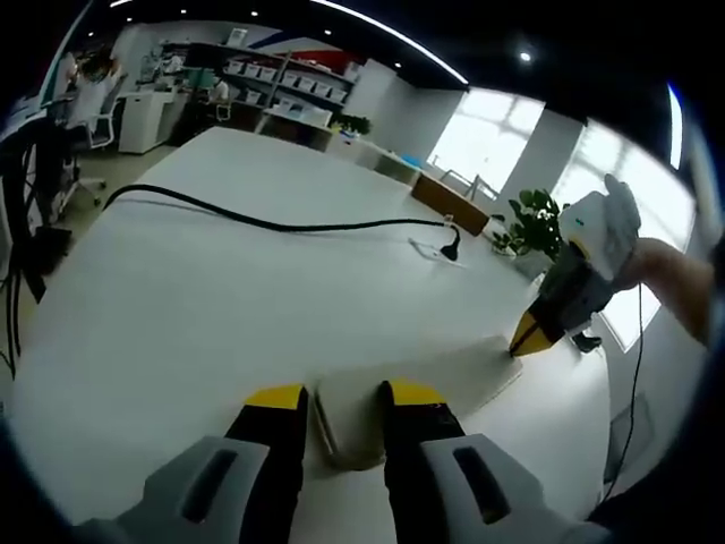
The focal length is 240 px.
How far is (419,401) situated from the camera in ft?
0.30

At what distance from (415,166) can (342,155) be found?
100.7 cm

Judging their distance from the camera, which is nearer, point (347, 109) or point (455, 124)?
point (455, 124)

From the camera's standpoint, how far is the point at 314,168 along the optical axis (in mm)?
508

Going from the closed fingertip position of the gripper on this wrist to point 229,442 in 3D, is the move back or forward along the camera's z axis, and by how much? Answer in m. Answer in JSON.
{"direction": "back", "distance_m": 0.071}

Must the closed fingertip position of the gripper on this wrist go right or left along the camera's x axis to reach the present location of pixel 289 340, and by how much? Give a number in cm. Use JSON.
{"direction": "left", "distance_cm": 4.0}

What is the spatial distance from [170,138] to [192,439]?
3.70 metres

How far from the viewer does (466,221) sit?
0.77m

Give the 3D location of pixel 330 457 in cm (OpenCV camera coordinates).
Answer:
(-1.2, 9.1, 9.3)

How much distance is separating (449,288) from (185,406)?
32.3cm

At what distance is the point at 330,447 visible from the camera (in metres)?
0.09

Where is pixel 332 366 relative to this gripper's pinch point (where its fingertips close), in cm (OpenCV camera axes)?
(-1.2, 1.0, 2.2)

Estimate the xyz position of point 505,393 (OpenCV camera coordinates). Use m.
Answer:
(0.157, 0.125, 0.190)

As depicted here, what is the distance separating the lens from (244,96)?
10.669ft

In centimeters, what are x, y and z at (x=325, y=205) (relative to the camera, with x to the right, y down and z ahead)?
(-4.5, -10.3, 35.2)

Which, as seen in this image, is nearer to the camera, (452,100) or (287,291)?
(287,291)

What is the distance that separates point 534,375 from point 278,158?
623mm

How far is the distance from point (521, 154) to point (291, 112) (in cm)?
282.3

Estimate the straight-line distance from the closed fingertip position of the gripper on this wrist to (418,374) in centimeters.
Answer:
5.3

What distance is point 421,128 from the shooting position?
146.08 inches

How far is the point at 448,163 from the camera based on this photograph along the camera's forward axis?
3.24 meters

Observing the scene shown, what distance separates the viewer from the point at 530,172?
2.04 metres

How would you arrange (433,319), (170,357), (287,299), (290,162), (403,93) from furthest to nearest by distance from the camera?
(403,93) → (290,162) → (433,319) → (287,299) → (170,357)

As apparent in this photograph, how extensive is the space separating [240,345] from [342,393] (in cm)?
6.7

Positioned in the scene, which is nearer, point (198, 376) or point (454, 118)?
point (198, 376)

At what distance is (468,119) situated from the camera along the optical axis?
285.9 cm

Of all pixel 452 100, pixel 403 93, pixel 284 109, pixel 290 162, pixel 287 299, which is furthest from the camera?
pixel 403 93
